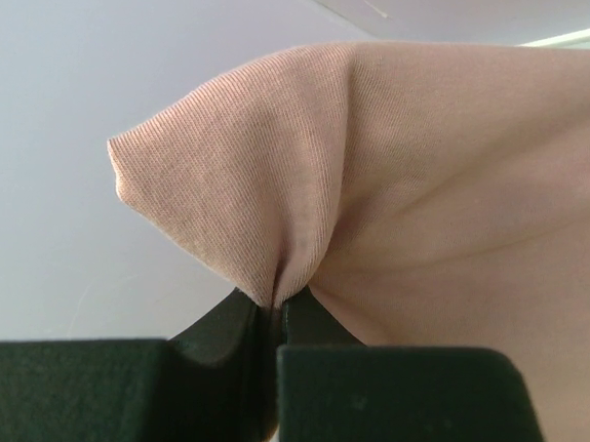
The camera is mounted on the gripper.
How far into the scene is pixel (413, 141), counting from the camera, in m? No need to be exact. Close to 0.13 m.
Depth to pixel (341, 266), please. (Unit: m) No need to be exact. It's 0.15 m away.
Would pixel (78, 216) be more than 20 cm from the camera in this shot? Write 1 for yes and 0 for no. 1
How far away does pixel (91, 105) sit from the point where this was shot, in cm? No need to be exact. Somewhere near 33 cm.
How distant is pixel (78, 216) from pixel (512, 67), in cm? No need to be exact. Roughly 34 cm.
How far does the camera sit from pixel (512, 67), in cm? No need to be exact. It's roughly 14 cm from the lens.
